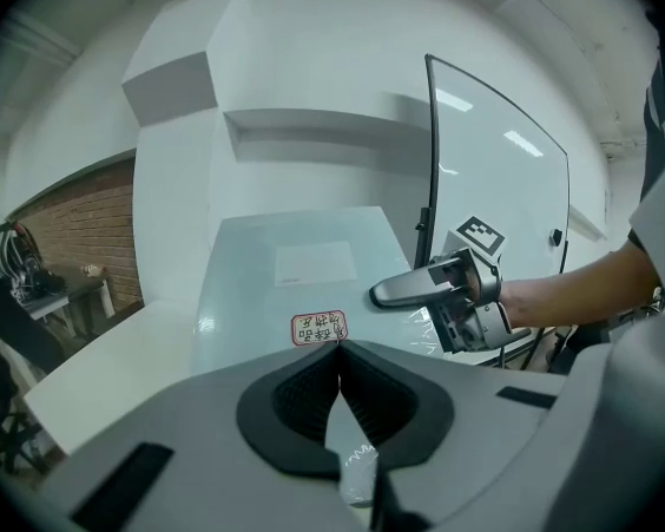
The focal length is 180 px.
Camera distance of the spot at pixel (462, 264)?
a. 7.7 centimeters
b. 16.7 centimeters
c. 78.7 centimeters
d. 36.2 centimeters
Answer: b. 16.7 centimeters
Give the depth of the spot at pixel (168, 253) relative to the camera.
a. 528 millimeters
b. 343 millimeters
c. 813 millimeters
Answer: a. 528 millimeters
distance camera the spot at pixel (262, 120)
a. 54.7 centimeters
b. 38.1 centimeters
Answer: a. 54.7 centimeters
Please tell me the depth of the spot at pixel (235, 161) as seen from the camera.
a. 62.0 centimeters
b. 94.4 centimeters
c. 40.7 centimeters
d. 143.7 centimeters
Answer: a. 62.0 centimeters
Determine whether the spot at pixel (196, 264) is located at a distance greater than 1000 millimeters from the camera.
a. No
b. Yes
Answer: a. No
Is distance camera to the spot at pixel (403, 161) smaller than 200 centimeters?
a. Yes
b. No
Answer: a. Yes
